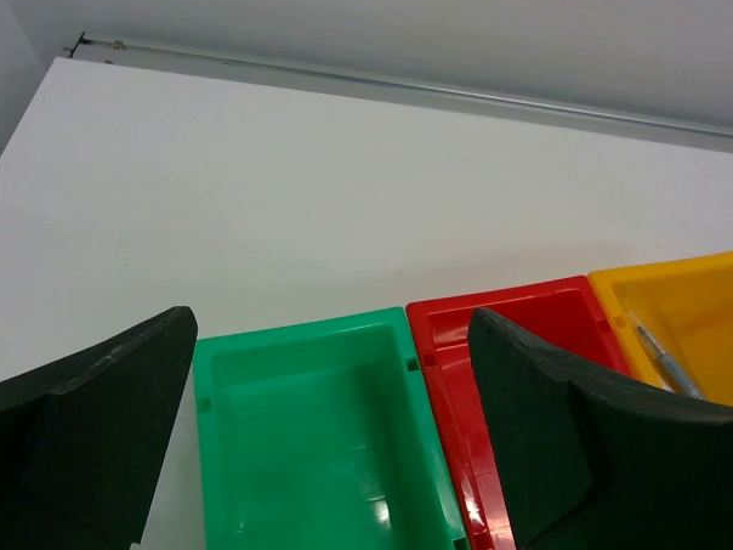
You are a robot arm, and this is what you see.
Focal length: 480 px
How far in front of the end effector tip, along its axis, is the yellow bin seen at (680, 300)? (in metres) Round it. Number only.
0.12
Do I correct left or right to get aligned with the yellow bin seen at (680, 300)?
right
